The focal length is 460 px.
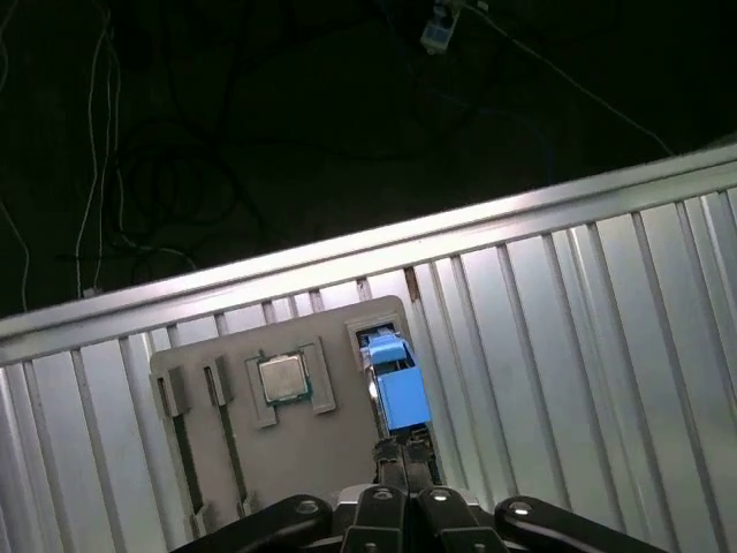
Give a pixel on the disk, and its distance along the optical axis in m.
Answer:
[400, 393], 0.214 m

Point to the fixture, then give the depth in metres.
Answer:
[301, 462], 0.361 metres

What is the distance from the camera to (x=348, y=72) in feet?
3.979

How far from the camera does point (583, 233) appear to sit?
15.00 inches

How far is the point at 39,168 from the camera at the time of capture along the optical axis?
121.0 cm

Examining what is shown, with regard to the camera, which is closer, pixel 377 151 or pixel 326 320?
pixel 326 320

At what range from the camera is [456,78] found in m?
1.224

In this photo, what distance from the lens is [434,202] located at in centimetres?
122.0

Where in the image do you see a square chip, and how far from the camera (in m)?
[282, 378], 0.351 m

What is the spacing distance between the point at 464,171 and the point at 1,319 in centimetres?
107.5

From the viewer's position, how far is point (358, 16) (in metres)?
1.213

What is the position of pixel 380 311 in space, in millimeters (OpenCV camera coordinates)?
(10, 24, 367)

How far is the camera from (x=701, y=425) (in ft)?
1.238

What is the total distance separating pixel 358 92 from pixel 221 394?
1.059 metres

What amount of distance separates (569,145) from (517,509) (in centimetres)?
131.1

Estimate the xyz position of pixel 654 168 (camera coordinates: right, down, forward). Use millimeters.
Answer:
(243, -96, 383)

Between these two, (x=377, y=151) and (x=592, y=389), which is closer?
(x=592, y=389)

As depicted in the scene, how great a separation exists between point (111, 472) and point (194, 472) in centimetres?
6.9

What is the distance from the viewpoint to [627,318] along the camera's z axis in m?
0.380
